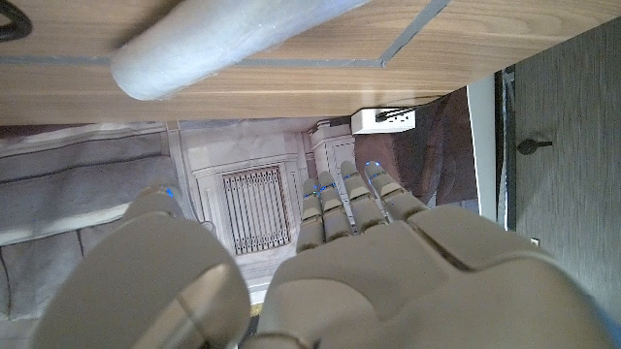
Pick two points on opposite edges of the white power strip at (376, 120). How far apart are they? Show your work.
Physical size: about 15.3 cm
Edge pixels: (351, 122), (414, 119)
Size in the image = sqrt((414 - 351)^2 + (122 - 119)^2) = 63 px
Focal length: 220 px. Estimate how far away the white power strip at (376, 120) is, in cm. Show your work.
Distance from the camera = focal length * physical size / size in the image = 220 * 15.3 / 63 = 53.4 cm
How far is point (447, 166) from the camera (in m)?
0.645
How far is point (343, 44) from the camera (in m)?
0.242
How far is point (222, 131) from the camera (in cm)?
52.2
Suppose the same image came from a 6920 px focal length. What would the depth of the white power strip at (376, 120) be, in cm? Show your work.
Distance from the camera = focal length * physical size / size in the image = 6920 * 15.3 / 63 = 1680.6 cm
